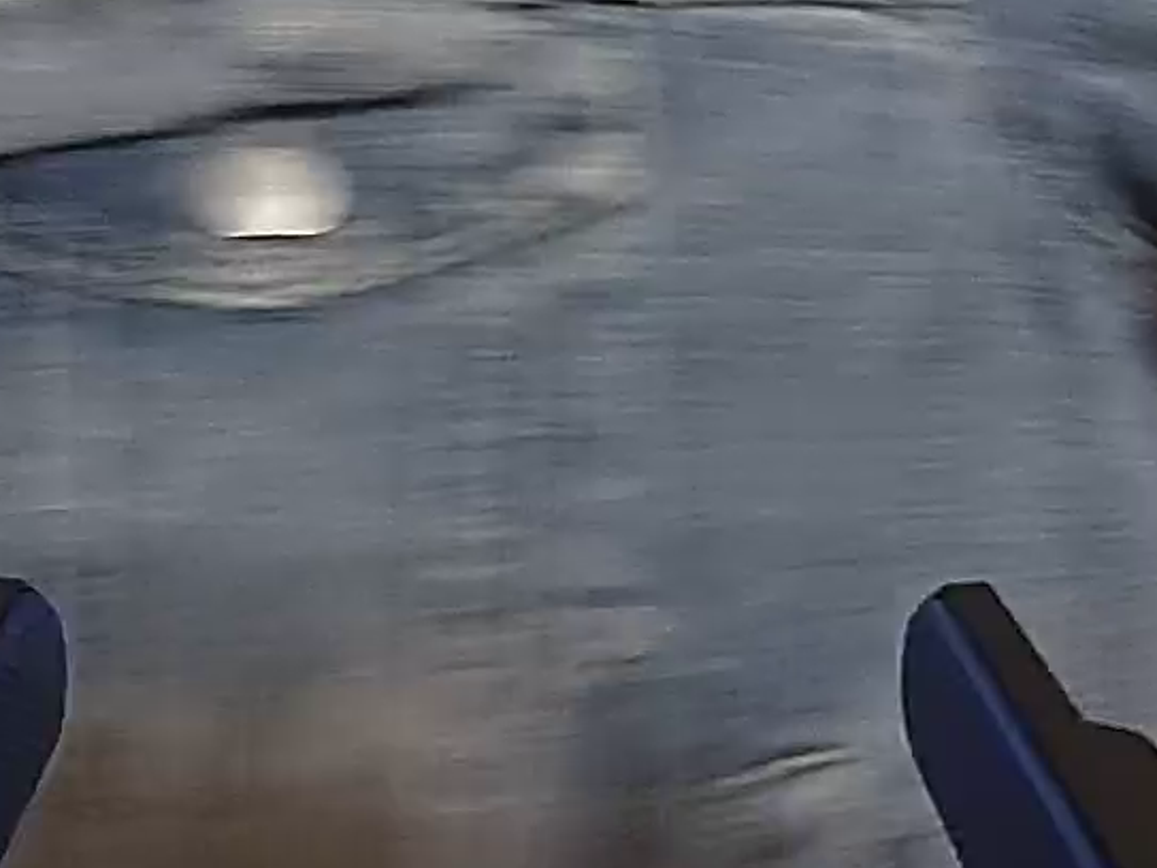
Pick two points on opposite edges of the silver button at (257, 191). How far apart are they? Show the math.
True size ≈ 2.8 cm
Edge pixels: (190, 191), (348, 191)
Apparent size = 348 − 190 = 158 px
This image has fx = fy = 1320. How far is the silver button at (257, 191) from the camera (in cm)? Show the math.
Distance = focal length × true size ÷ apparent size = 1320 × 2.8 ÷ 158 = 23.4 cm
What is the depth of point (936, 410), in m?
0.243
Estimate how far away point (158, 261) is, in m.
0.225
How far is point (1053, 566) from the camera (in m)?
0.243
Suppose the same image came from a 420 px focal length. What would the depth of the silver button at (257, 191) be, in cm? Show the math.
Distance = focal length × true size ÷ apparent size = 420 × 2.8 ÷ 158 = 7.4 cm
